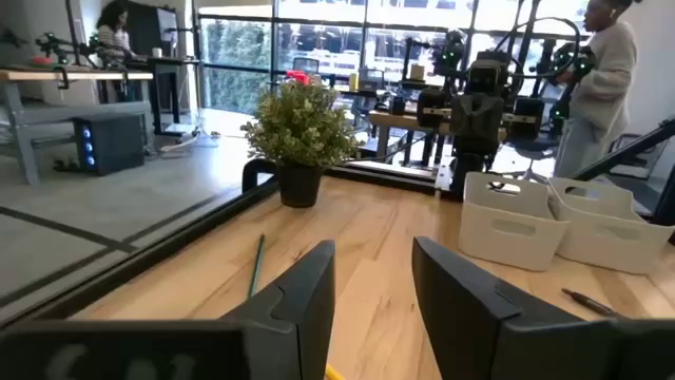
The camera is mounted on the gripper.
State the distance between the gripper fingertips and the black pen. Measure in millimetres. Use a full sentence. From the end effector fingertips to the black pen it is 439 millimeters.
